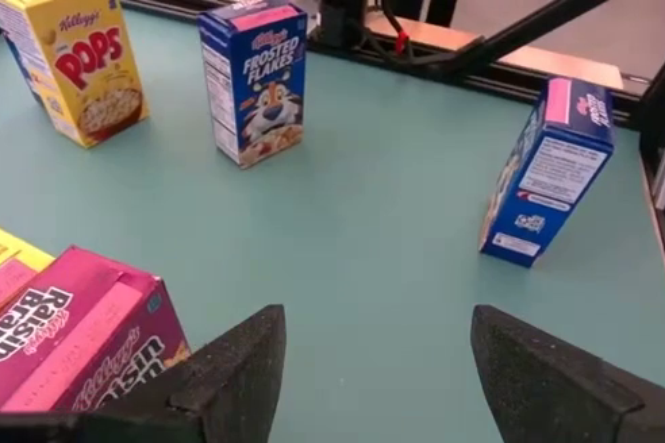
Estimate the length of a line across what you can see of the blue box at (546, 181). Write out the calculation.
Physical size: about 13.5 cm
Edges: (508, 260), (595, 85)
Apparent size = sqrt((595 - 508)^2 + (260 - 85)^2) = 195 px
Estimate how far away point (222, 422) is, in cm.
6.6
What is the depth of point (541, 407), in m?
0.076
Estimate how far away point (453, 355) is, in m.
0.291
